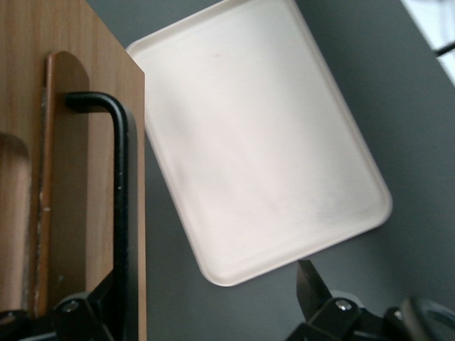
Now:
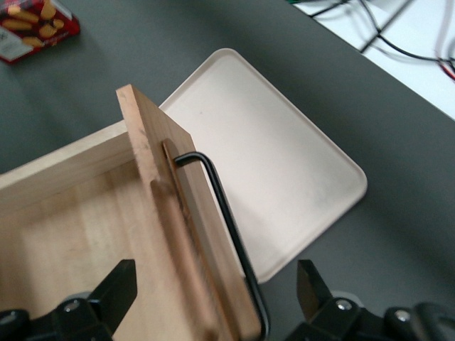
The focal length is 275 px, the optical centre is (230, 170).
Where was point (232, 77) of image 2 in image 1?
[271, 25]
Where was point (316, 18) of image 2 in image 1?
out of view
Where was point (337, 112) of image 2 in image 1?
[383, 115]
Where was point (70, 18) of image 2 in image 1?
out of view
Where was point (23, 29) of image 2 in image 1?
out of view
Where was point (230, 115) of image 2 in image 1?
[253, 71]
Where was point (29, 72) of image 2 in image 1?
out of view
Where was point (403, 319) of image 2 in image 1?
on the gripper
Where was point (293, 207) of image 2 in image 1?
[292, 210]
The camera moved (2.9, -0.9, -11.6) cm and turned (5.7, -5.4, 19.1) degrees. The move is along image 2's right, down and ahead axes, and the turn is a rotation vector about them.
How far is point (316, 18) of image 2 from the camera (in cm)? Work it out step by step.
Match in image 1: out of view, so can't triangulate
Depth: about 53.9 cm
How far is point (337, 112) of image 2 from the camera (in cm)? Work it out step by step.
Match in image 1: (383, 115)
Lens distortion: small
With the camera's turn undone = (383, 115) rotated by (-5.7, 5.4, -19.1) degrees = (391, 88)
Shift in x = 391 - 337 = 54 px
Pixels from centre = 391 - 230 = 161 px
Depth = (focal length * move right - pixels from centre * move ahead) / shift = (275 * 2.9 - 161 * (-11.6)) / 54 = (797.5 - (-1867.6)) / 54 = 2665.1 / 54 = 49.4 cm
